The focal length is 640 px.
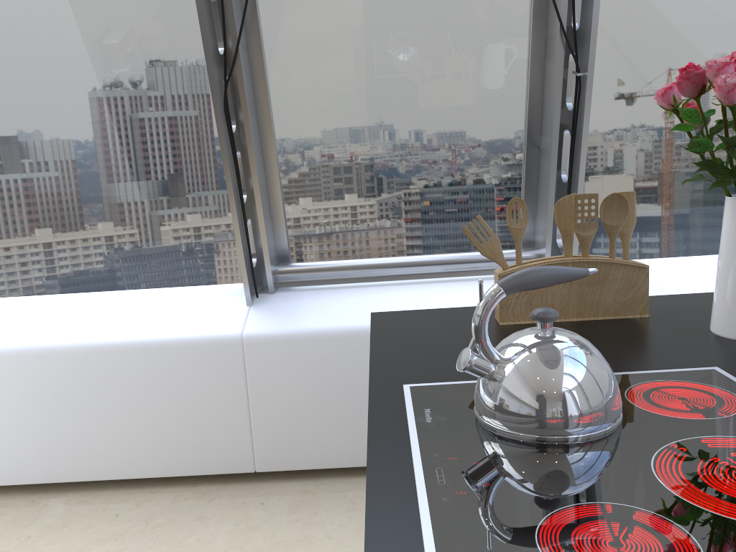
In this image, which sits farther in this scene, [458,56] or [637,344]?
[458,56]

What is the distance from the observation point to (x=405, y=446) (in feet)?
2.96

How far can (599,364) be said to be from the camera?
924 mm

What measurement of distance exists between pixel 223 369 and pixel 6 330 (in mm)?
943

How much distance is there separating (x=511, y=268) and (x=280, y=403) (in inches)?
52.5

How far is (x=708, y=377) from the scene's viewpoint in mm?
1088

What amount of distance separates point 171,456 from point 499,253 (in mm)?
1716

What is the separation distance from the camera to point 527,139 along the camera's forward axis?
267cm

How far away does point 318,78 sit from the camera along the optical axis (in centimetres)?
258

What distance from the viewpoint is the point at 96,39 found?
2.51m

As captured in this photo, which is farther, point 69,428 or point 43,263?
point 43,263

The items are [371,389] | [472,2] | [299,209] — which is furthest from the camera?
[299,209]

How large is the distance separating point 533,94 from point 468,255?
0.72m

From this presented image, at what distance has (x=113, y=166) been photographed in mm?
2734

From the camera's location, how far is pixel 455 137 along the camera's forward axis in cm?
269

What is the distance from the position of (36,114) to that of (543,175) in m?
2.11

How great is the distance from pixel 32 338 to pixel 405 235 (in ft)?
5.29

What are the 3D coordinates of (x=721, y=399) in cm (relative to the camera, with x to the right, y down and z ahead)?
(55, 19, 99)

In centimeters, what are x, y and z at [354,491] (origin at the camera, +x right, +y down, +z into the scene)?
(-5, 84, 249)

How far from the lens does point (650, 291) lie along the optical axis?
2582 millimetres

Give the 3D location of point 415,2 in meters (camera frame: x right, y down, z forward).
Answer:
(0.18, -1.05, 2.46)

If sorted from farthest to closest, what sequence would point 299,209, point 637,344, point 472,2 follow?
point 299,209 → point 472,2 → point 637,344
